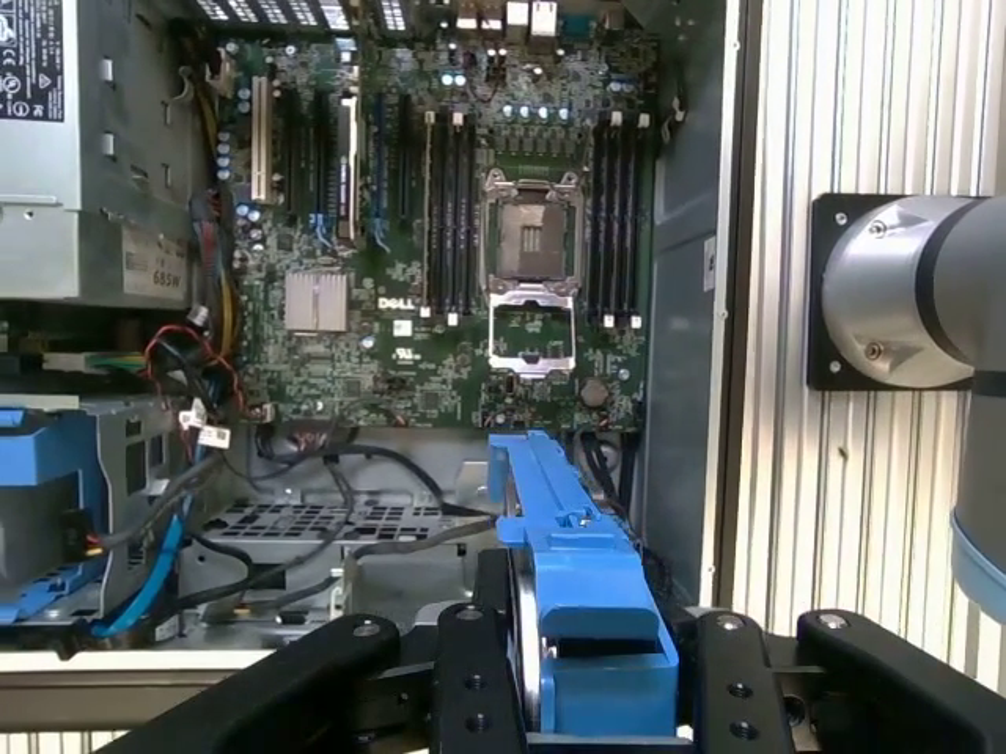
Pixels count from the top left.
The estimated width of the motherboard is 31 cm.
The range from the camera to the motherboard is 46 cm.
